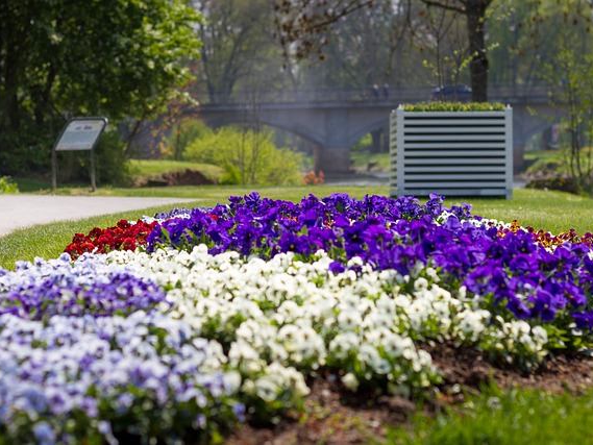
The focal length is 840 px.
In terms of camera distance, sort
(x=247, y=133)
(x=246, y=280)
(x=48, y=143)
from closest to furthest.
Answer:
(x=246, y=280) < (x=48, y=143) < (x=247, y=133)

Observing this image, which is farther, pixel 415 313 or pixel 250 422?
pixel 415 313

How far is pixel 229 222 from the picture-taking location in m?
5.76

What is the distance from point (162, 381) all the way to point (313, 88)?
77.3 meters

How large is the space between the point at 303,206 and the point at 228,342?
9.73 ft

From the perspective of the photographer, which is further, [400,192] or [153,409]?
[400,192]

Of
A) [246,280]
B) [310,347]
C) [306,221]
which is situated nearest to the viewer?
[310,347]

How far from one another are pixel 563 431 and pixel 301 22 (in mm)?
16396

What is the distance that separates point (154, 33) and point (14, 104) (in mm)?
4554

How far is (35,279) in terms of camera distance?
4.26 m

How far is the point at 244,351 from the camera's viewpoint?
315 centimetres

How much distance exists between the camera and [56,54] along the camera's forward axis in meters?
22.9

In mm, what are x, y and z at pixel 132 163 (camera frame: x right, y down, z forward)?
(-5626, -2043, 28957)

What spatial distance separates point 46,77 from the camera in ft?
81.7

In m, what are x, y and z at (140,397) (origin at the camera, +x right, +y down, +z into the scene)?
(-0.53, 0.59, 2.83)

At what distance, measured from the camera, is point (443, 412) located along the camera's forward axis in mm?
3345

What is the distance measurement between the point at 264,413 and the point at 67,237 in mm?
5374

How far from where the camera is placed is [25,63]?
23.1 metres

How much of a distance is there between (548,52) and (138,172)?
158 ft

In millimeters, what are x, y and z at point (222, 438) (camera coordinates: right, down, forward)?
(-258, 752, 2936)

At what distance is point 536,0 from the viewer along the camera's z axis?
57.3ft

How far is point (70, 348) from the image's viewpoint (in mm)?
3047

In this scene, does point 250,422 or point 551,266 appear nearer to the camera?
point 250,422
